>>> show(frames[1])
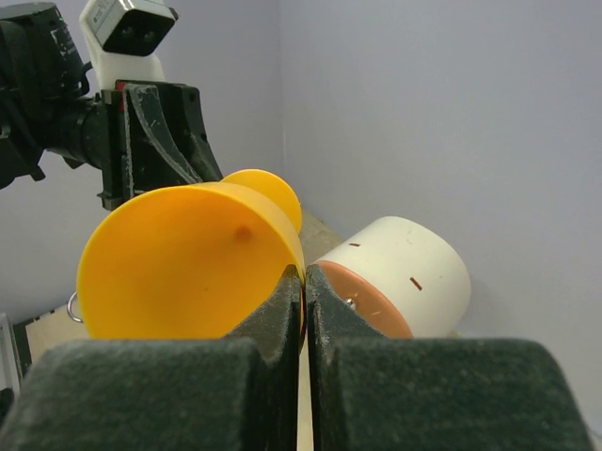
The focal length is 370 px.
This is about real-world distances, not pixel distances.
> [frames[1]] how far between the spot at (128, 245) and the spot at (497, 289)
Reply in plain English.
Somewhere around 0.657 m.
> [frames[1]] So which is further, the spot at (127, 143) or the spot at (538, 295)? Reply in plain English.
It would be the spot at (538, 295).
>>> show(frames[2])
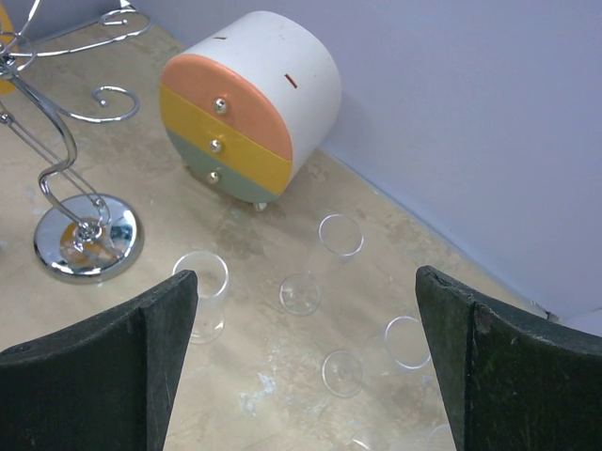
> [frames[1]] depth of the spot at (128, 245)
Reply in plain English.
It's roughly 0.144 m from the lens.
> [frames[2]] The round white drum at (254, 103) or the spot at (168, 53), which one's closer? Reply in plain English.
That would be the round white drum at (254, 103).
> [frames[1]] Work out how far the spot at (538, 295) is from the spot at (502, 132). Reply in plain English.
Close to 0.269 m.
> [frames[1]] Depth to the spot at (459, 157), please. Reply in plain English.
The camera is 0.607 m from the spot at (459, 157).
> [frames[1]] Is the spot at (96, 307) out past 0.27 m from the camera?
No
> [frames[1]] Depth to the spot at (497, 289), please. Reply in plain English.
That's 0.650 m.
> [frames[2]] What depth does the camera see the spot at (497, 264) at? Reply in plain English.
It's roughly 0.723 m from the lens.
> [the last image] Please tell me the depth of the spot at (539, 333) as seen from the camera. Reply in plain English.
I'd say 0.077 m.
